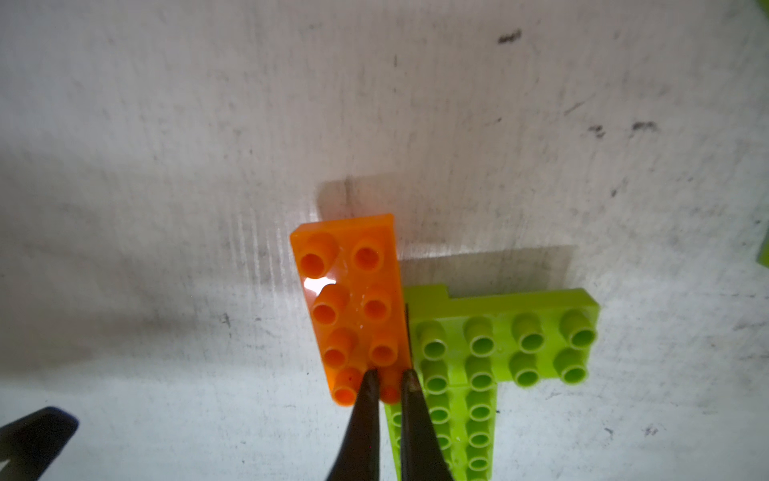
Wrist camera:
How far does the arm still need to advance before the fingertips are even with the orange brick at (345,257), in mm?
The orange brick at (345,257): 10 mm.
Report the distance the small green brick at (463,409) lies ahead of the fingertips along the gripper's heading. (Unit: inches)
0.3 in from the fingertips.
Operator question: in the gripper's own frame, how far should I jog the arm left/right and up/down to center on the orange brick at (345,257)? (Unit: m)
Go 0.013 m left and 0.045 m up.
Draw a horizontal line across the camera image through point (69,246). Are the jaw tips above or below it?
In the camera image, the jaw tips are below point (69,246).
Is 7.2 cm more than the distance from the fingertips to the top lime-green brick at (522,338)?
yep
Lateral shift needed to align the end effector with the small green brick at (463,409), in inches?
1.2 in right or so.
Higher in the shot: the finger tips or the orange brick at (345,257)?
The orange brick at (345,257) is higher in the shot.
